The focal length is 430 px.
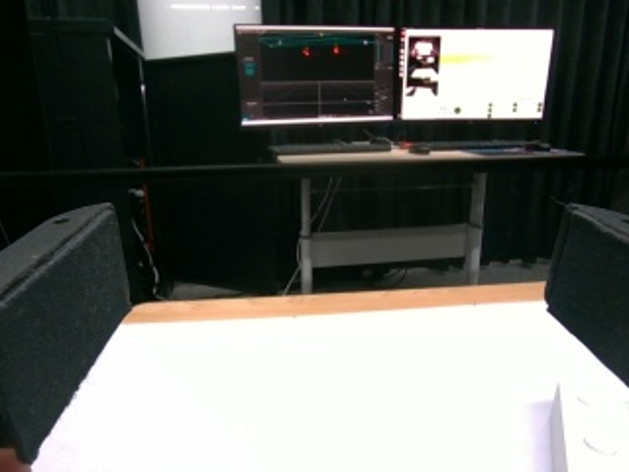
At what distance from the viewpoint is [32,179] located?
1.051 meters

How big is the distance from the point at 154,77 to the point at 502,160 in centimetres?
157.1

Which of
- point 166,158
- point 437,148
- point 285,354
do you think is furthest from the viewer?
point 166,158

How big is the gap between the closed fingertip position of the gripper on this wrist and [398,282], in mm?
2259

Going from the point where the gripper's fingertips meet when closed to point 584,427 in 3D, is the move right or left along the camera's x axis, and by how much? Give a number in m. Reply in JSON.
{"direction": "right", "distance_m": 0.149}

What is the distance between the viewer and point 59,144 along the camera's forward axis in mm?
1357

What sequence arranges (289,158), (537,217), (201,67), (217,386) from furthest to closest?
(537,217)
(201,67)
(289,158)
(217,386)

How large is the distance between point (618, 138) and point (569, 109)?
15.13 inches

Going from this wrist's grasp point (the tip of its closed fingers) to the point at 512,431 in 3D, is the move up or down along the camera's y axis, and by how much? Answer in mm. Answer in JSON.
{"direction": "down", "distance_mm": 129}

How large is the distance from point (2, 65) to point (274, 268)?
1275mm

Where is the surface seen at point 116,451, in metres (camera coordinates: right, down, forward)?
(-0.127, 0.139, 0.270)

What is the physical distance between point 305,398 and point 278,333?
0.360ft

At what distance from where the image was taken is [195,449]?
0.273 meters

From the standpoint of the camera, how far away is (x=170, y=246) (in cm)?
218.0

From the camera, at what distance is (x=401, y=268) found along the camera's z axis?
2.472 meters

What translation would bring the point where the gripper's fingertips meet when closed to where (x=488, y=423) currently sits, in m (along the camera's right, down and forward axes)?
(0.113, 0.128, 0.184)

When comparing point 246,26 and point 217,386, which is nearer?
point 217,386

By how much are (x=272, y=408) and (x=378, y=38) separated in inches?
66.40

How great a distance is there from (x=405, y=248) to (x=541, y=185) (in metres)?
1.147

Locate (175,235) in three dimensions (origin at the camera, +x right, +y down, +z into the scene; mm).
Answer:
(-704, -5, 2152)

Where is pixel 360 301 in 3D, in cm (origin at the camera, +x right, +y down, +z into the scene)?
(5.8, 8.3, 54.1)

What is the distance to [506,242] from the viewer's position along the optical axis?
2.537m

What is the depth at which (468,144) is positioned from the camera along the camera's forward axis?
1.694 metres

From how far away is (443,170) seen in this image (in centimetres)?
121.2

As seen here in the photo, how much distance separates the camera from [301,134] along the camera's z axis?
75.60 inches

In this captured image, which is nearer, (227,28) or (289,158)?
(289,158)

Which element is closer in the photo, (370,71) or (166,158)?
(370,71)
